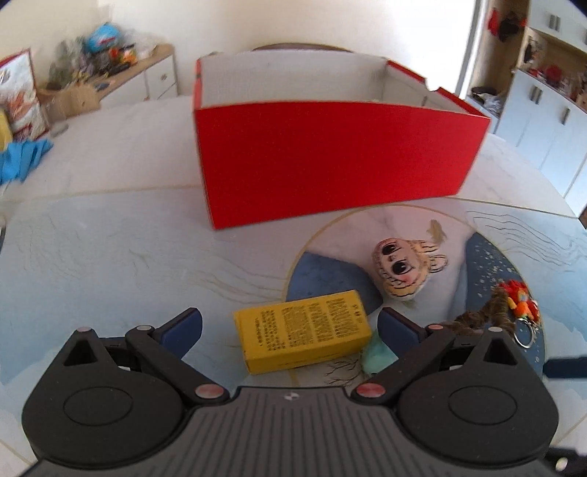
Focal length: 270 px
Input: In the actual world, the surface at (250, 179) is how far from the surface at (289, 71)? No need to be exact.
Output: 0.23 m
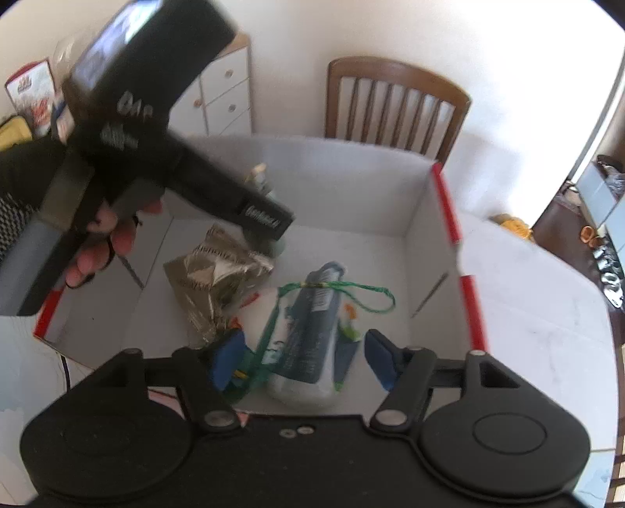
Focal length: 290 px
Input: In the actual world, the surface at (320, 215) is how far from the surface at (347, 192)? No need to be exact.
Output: 0.04 m
